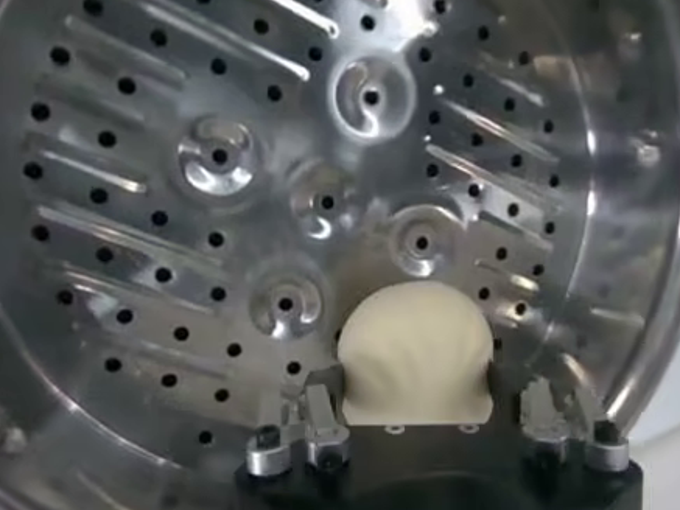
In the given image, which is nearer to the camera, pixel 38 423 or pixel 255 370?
pixel 38 423

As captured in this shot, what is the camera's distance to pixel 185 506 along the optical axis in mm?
223

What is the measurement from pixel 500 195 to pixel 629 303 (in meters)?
0.081

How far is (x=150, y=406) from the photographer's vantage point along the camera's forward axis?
0.797 feet

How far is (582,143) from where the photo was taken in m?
0.256

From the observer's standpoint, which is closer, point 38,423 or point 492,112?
point 38,423

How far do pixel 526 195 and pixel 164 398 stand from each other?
20.2 cm

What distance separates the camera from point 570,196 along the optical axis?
26.0cm

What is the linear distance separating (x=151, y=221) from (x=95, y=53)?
6.8cm

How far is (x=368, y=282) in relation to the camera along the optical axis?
24.9 centimetres

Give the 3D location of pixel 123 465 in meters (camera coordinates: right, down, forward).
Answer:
(-0.092, 0.090, 0.228)

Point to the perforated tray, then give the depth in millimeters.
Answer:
(207, 213), 231 millimeters

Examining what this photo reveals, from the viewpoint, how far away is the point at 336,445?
0.480ft

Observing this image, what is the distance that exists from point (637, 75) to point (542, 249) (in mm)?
95

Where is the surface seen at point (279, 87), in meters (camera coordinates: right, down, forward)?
(-0.026, -0.072, 0.226)

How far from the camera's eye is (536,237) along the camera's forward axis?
26.2cm

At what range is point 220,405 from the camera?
0.250m

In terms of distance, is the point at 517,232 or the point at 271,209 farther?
the point at 517,232
